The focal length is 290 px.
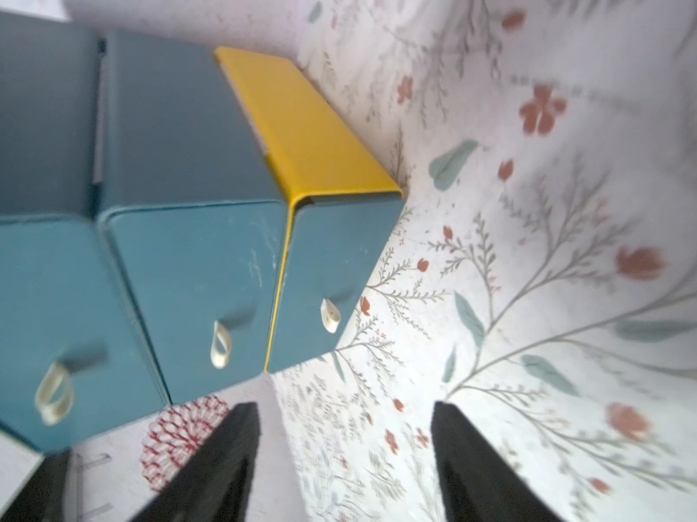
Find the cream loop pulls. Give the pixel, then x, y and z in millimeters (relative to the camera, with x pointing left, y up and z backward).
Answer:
(218, 344), at (79, -47, -178)

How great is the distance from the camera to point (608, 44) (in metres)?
0.10

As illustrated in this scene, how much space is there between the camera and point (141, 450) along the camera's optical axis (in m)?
0.56

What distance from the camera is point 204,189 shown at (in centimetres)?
12.3

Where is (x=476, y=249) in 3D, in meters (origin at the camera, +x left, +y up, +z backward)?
(-0.065, 0.005, -0.148)

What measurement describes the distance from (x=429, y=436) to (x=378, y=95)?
0.714 ft

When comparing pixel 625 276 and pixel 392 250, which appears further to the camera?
pixel 392 250

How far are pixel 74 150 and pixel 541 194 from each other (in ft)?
0.62

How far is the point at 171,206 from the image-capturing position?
113mm

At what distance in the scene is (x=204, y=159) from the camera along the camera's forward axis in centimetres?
13.4

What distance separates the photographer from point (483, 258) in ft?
0.48

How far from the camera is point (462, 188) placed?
149 millimetres

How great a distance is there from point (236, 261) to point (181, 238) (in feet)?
0.10

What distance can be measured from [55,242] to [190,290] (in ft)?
0.19

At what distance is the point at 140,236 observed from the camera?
4.53 inches

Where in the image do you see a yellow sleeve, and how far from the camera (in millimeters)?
(309, 131), 184 millimeters

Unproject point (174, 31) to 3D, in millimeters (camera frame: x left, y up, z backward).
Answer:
(166, 205, -272)

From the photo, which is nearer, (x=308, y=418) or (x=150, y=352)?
(x=150, y=352)

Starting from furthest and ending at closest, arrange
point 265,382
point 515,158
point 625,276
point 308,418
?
1. point 265,382
2. point 308,418
3. point 515,158
4. point 625,276
